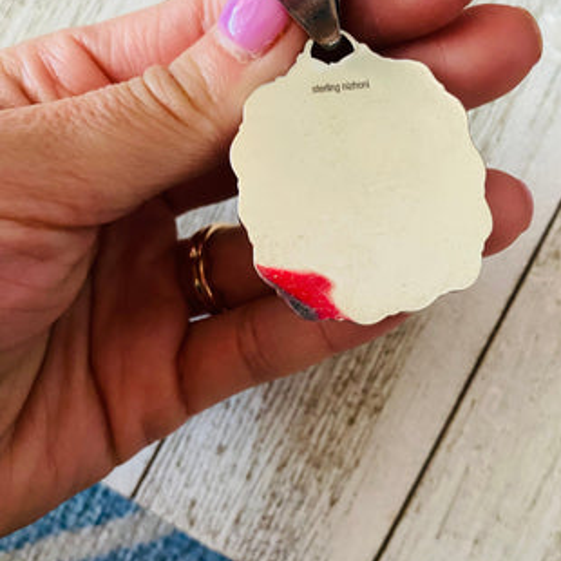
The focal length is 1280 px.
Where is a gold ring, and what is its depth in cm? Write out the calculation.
Pixel: (199, 274)
Opposite edges: (203, 228), (205, 313)
Size in the image = √((205 − 203)² + (313 − 228)²) = 85 px
Actual size ≈ 1.8 cm
Depth = focal length × actual size ÷ size in the image = 1280 × 1.8 ÷ 85 = 27.1 cm
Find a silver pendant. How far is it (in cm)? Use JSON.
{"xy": [355, 165], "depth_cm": 22.0}
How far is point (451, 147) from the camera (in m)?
0.221
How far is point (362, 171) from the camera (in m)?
0.221
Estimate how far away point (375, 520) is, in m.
0.277
